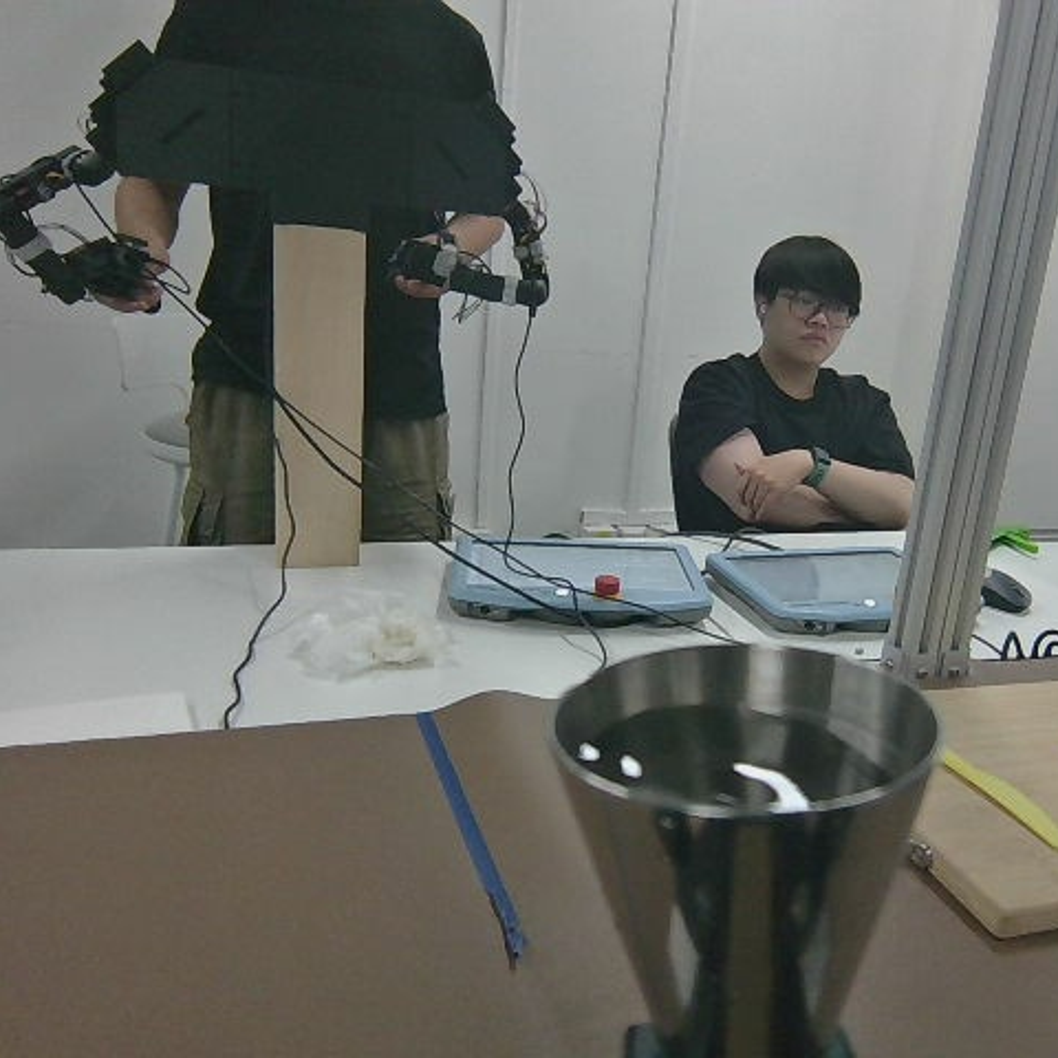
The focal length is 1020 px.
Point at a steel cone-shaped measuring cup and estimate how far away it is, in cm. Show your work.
Pixel: (783, 843)
Opposite edges: (591, 851), (904, 851)
Span in pixels = 904 - 591 = 313 px
True span ≈ 6.5 cm
Distance from the camera = focal length × true span / span in pixels = 1020 × 6.5 / 313 = 21.2 cm
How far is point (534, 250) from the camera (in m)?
1.276
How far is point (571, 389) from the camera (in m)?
2.671
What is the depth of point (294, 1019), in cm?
41.6
